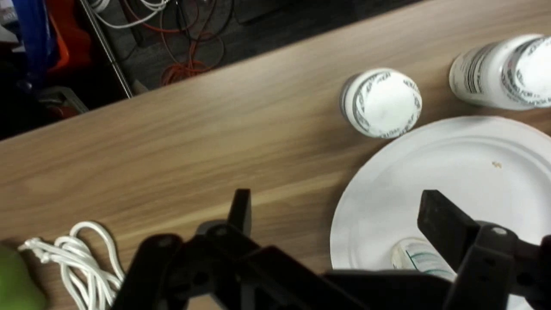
Relative to the camera, the point at [509, 147] sits at a depth of 25.3 cm.
Comparing the point at [371, 281] and the point at [372, 85], the smaller distance from the camera belongs to the point at [371, 281].
Between the point at [319, 156] and the point at [137, 50], the one that comes first in depth is the point at [319, 156].
Between the point at [356, 63] and the point at [169, 217], the greater distance from the camera belongs to the point at [169, 217].
The real-world distance between the point at [169, 217] and the point at [137, 50] is approximately 130.6 cm.
